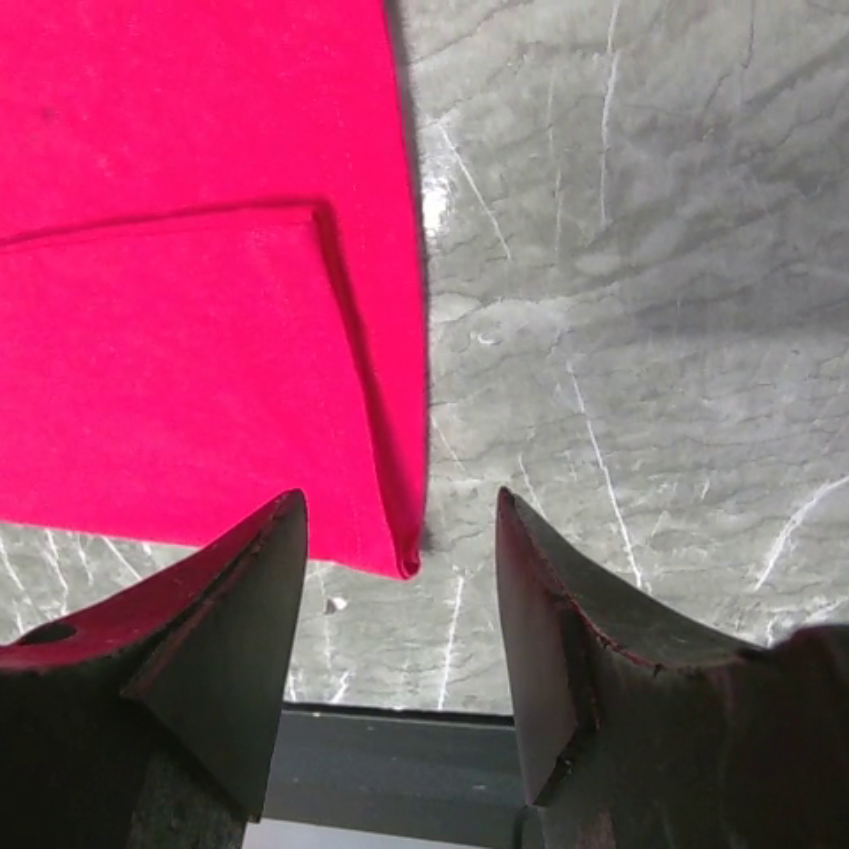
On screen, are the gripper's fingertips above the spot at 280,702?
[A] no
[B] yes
B

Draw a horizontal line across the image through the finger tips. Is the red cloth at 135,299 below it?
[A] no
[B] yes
A

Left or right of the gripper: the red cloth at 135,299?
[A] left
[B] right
A

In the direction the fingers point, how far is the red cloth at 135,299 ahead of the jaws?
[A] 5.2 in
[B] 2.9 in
B

